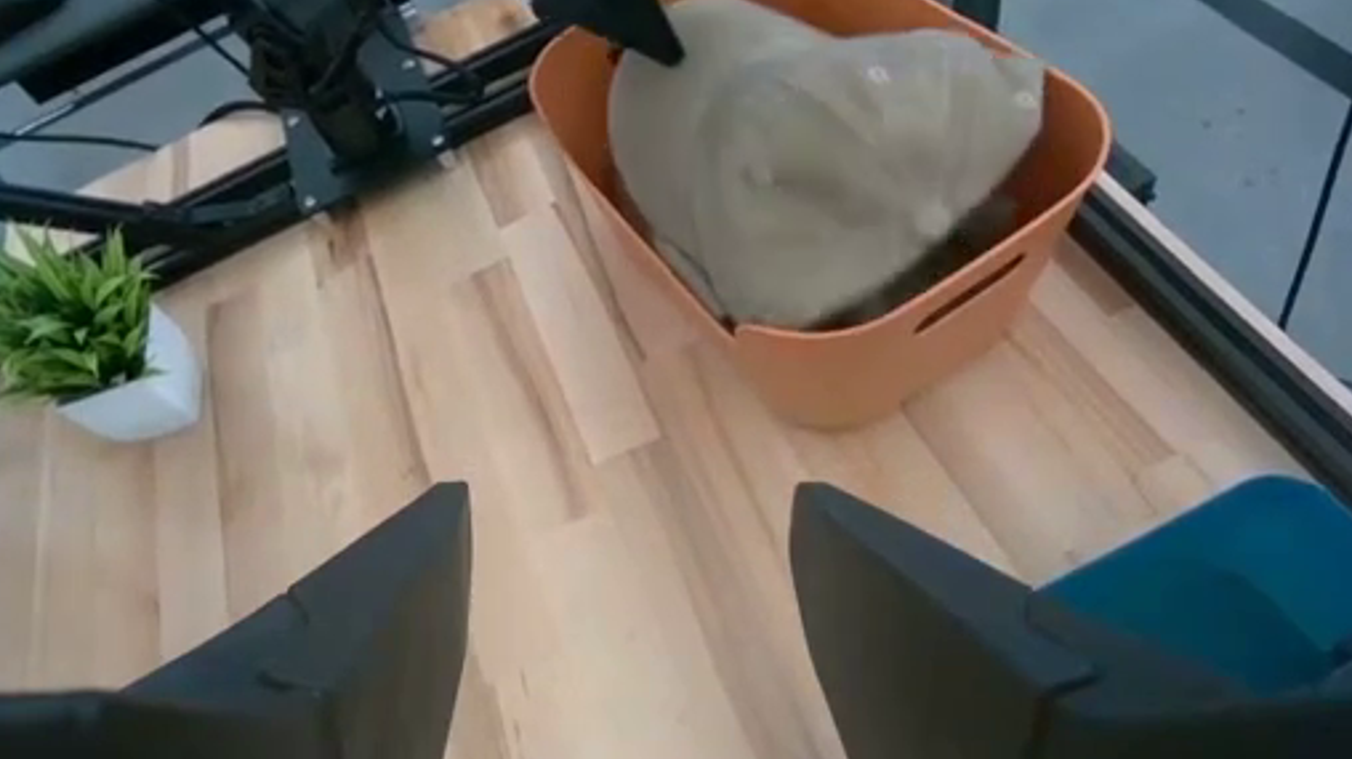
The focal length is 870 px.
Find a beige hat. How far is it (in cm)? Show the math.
Location: (815, 150)
Edge pixels: (789, 327), (837, 38)
Size in pixels = √((837 − 789)² + (327 − 38)²) = 293 px
Physical size ≈ 12.6 cm
Depth = focal length × physical size / size in pixels = 870 × 12.6 / 293 = 37.4 cm
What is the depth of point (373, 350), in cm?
58.5
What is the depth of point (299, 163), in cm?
68.0
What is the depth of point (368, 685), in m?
0.064
